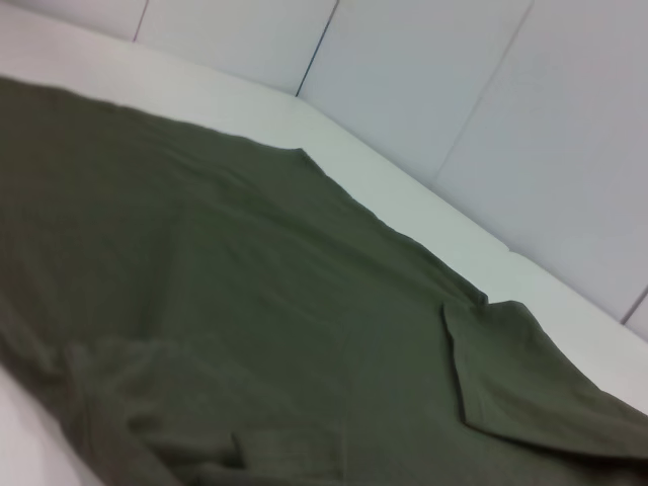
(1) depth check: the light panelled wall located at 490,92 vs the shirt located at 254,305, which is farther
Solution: the light panelled wall
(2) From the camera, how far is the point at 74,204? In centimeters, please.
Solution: approx. 43.0 cm
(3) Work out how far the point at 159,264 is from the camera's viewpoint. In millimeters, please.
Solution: approx. 407 mm
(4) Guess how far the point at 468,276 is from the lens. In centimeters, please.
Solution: approx. 72.0 cm
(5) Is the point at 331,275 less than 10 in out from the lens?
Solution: no
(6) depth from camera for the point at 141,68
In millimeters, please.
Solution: approx. 882 mm
